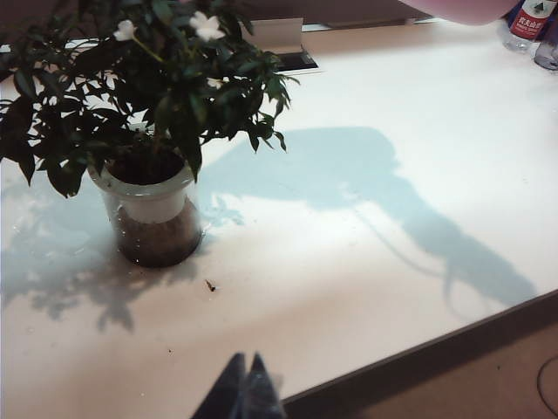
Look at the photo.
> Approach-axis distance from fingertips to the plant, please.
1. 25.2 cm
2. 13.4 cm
1. 25.2 cm
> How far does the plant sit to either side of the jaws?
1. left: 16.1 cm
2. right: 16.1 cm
1. left: 16.1 cm
